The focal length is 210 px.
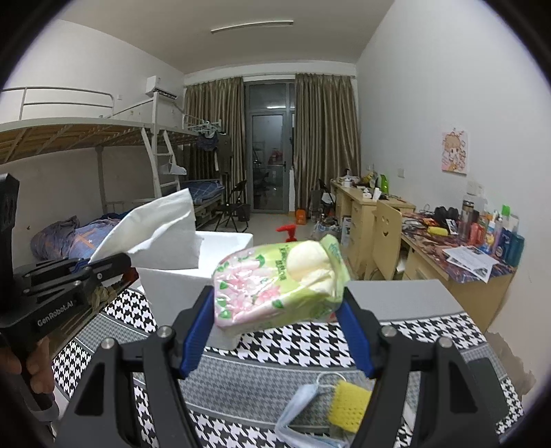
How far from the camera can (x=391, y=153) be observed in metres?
2.136

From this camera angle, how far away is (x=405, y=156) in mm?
1778

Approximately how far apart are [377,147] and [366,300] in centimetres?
280.7

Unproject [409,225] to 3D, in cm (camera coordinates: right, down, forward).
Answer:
(72.6, -4.9, 98.7)

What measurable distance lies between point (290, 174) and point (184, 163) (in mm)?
2123

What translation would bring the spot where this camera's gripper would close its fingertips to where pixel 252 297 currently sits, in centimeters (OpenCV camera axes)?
(-1.3, -0.4, -2.5)

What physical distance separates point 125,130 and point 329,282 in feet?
7.358

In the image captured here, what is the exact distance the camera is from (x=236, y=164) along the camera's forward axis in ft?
12.178

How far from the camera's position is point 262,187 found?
4.046 meters

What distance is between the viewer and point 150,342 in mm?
65

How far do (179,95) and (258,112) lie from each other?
168.0cm

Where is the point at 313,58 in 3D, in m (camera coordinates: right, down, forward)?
(0.701, -3.281, 2.873)

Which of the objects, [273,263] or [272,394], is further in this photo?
[272,394]

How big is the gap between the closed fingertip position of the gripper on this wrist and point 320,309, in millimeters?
33

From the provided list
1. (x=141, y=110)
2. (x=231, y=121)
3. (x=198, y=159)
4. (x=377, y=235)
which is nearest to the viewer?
(x=377, y=235)

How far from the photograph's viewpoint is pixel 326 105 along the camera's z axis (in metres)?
3.208

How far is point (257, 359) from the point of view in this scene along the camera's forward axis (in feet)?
1.053

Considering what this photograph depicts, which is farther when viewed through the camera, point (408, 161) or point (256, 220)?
point (256, 220)

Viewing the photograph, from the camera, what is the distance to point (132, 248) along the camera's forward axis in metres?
0.164

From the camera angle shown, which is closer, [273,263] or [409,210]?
[273,263]

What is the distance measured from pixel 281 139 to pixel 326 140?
85.6cm

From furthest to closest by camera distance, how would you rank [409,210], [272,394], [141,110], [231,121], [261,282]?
[231,121], [141,110], [409,210], [272,394], [261,282]

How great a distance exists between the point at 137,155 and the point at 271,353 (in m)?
3.284

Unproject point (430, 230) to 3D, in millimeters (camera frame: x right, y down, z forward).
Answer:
(829, -25, 915)

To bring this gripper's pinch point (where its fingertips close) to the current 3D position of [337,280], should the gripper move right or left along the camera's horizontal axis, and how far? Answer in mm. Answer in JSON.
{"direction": "right", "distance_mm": 31}

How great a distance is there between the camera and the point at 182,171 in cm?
190.2

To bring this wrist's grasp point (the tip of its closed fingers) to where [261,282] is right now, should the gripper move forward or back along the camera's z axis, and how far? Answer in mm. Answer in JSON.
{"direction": "back", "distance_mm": 18}
